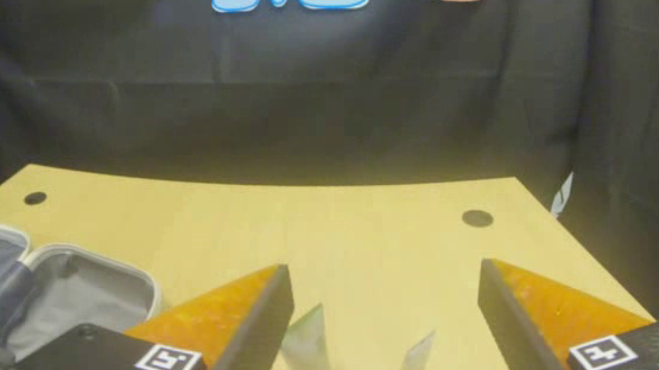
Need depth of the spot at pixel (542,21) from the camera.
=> approx. 67.4 cm
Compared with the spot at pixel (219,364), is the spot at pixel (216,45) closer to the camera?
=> no
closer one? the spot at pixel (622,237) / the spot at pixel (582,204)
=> the spot at pixel (622,237)
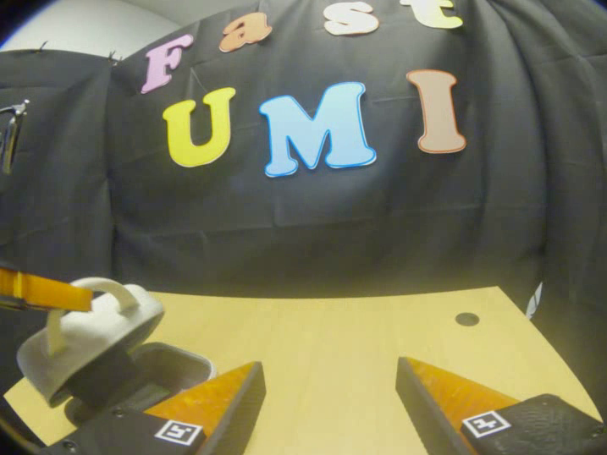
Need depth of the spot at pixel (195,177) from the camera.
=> approx. 93.5 cm
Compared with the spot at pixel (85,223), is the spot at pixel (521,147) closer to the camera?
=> yes
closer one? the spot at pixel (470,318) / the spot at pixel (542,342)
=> the spot at pixel (542,342)
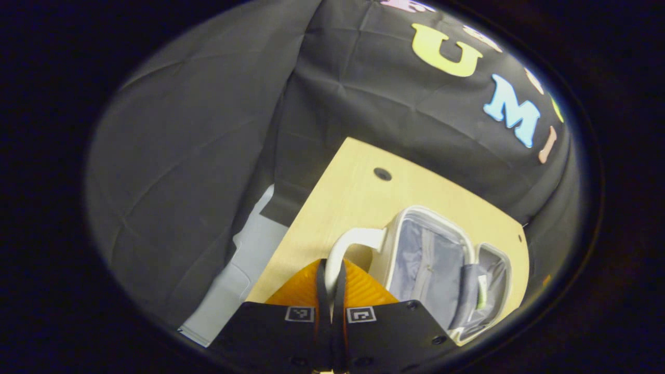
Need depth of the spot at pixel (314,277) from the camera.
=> approx. 10.5 cm
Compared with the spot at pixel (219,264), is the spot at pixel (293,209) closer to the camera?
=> no
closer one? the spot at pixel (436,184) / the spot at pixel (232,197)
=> the spot at pixel (436,184)
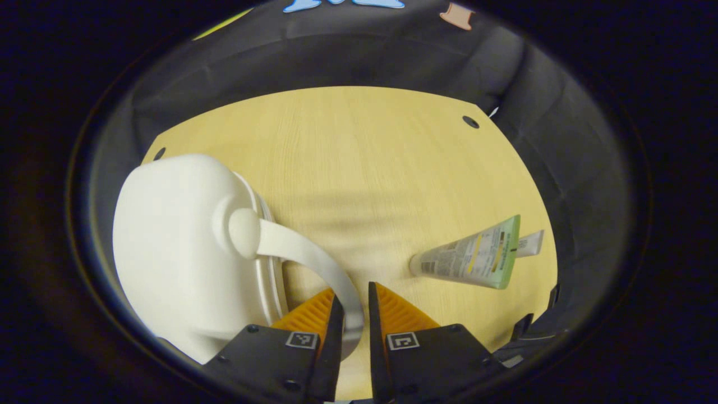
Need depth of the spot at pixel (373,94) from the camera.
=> approx. 42.2 cm
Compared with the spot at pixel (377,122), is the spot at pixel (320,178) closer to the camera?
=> yes
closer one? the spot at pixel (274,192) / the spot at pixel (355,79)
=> the spot at pixel (274,192)
